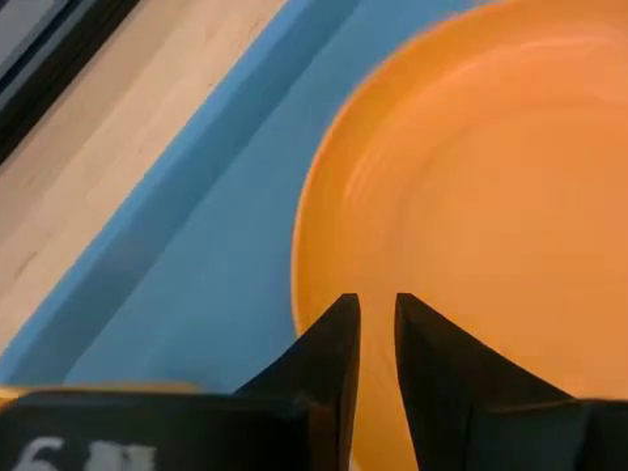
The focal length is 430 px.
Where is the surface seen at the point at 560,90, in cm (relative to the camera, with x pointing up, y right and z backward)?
(7.1, 12.1, -20.1)

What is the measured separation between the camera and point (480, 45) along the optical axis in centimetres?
18.9

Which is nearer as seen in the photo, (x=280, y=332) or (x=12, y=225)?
(x=280, y=332)

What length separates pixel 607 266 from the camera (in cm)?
18.8

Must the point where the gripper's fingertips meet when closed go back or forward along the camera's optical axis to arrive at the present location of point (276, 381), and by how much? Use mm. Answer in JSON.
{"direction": "back", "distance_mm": 45}

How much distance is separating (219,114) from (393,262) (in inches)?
4.30

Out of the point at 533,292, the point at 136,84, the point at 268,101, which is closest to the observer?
the point at 533,292

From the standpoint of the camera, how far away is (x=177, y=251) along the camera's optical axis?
0.713 feet

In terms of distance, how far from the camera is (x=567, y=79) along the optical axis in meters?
0.199

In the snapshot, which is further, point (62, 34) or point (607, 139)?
point (62, 34)

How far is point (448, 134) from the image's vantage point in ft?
0.666

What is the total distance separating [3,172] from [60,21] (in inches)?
3.51

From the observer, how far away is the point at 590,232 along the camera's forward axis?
0.192 meters

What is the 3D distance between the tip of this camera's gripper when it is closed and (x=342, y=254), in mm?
84

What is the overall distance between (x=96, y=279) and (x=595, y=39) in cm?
25.6

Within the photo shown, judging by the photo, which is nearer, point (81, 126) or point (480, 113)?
point (480, 113)

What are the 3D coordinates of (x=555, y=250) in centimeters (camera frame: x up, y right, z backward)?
(-0.7, 11.4, -19.3)

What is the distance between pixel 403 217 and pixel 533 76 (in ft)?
0.305

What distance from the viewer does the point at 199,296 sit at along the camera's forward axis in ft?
0.692

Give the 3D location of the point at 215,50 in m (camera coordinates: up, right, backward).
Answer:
(0.104, -0.055, -0.241)

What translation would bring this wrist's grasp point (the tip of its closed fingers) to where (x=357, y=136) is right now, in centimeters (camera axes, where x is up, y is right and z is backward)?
(6.5, 0.4, -8.4)

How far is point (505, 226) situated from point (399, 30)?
0.394 feet

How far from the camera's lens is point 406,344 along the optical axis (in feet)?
0.286

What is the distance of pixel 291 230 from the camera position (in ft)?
0.696

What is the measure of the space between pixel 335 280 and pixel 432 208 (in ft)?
0.194

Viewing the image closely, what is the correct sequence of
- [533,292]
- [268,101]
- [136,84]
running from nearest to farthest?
[533,292] < [268,101] < [136,84]

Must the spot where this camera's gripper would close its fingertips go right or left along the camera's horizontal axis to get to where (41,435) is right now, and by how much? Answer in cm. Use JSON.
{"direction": "left", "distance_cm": 3.9}
